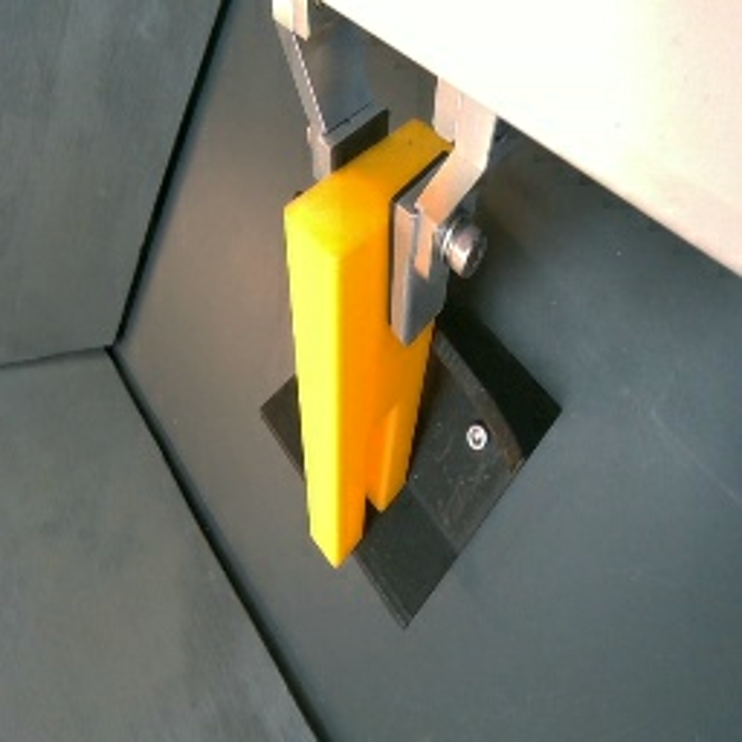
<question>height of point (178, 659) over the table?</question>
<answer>About 4.5 centimetres</answer>
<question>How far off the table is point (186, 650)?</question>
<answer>About 4.1 centimetres</answer>
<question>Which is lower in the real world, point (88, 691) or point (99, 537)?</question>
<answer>Point (99, 537)</answer>
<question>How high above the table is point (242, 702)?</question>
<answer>About 3.1 centimetres</answer>
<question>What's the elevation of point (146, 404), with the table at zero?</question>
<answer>About 0.0 centimetres</answer>
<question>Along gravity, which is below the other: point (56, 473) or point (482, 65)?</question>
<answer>Point (56, 473)</answer>
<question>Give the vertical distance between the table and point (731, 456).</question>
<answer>About 0.0 centimetres</answer>
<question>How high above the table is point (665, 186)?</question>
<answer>About 14.7 centimetres</answer>
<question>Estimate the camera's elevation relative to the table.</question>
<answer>About 22.5 centimetres</answer>
